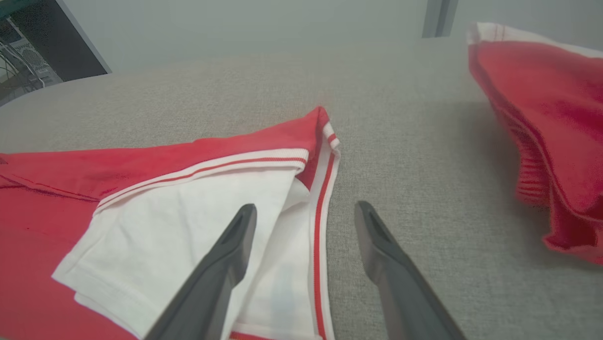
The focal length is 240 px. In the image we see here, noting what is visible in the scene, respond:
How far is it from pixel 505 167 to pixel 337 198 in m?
0.118

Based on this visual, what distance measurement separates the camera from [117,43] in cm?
75.2

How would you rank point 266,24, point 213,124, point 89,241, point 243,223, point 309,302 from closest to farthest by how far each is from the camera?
point 243,223 → point 309,302 → point 89,241 → point 213,124 → point 266,24

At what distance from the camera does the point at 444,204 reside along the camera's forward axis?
0.154 meters

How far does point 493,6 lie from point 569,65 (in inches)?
21.78

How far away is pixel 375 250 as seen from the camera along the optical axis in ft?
0.267

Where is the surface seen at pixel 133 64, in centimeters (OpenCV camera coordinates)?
(-54.1, -33.8, 79.5)

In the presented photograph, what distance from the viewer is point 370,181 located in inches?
6.78

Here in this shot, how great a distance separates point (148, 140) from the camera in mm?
251

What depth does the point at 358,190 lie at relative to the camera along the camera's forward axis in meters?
0.169

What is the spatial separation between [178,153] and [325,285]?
15.0cm

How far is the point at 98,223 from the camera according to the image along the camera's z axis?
159 mm

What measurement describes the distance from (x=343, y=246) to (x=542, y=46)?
0.180 meters

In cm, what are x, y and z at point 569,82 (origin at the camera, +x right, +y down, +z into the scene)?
(16.7, -5.5, 14.7)

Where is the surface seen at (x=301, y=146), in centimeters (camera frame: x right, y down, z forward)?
(0.0, -1.3, 14.5)

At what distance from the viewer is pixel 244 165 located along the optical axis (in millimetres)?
144

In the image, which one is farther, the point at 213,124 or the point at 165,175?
the point at 213,124

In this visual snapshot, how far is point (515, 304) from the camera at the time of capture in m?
0.115

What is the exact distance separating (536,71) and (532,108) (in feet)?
0.112

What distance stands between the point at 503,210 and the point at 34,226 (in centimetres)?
35.7

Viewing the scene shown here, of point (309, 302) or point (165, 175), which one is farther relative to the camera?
point (165, 175)

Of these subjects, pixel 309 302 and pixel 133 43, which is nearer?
pixel 309 302

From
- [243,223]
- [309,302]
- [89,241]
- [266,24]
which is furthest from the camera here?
[266,24]
